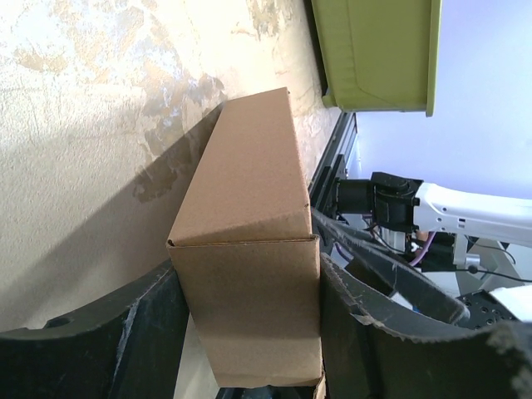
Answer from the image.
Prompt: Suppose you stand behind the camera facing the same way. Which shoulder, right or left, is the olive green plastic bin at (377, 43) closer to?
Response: Right

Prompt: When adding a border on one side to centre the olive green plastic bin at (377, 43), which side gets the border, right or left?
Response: Right

